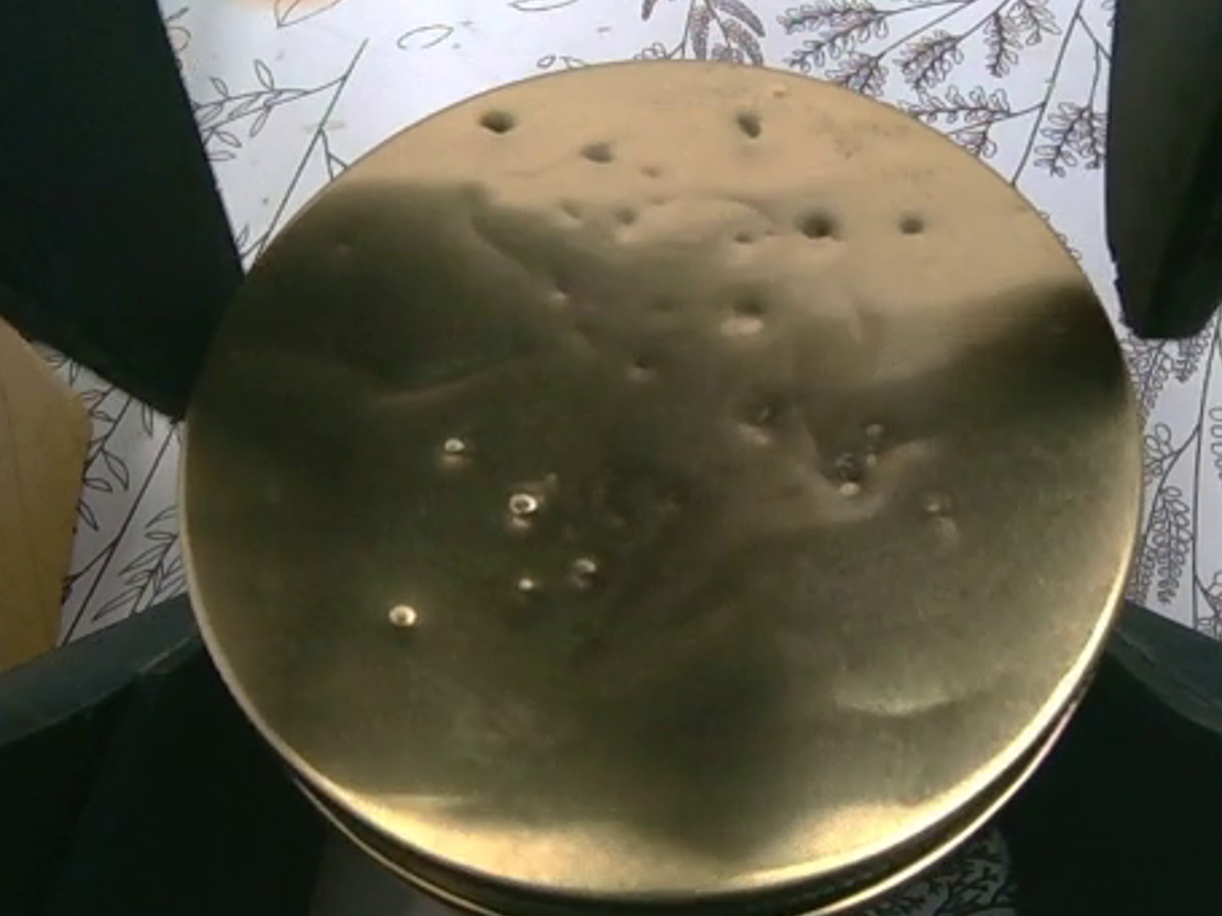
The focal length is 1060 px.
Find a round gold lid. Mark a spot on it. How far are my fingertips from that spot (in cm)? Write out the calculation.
Where the fingertips would meet: pixel (664, 540), depth ≈ 14.9 cm
Round gold lid: pixel (662, 482), depth ≈ 8.5 cm
Forward = object depth - fingertip depth = 8.5 - 14.9 = -6.4 cm
Right of the fingertips ≈ 0.0 cm
Down from the fingertips ≈ -1.2 cm
Straight-line distance = √(forward² + right² + down²) = √((-6.4)² + 0.0² + (-1.2)²) = 6.5 cm
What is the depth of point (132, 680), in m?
0.086
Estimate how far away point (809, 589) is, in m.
0.080
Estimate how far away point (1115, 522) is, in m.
0.083
